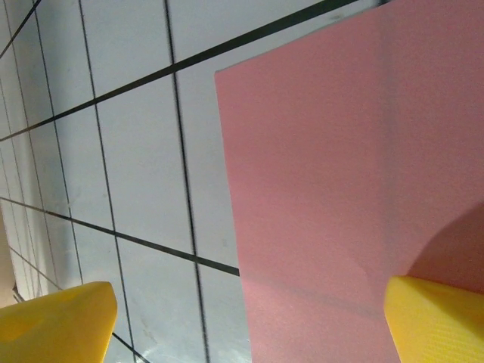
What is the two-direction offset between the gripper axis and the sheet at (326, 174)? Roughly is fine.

3 centimeters to the right / 3 centimeters up

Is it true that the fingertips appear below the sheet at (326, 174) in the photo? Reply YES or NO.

YES

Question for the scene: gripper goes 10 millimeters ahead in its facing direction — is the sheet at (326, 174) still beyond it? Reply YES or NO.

YES

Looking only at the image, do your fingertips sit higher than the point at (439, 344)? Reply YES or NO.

YES

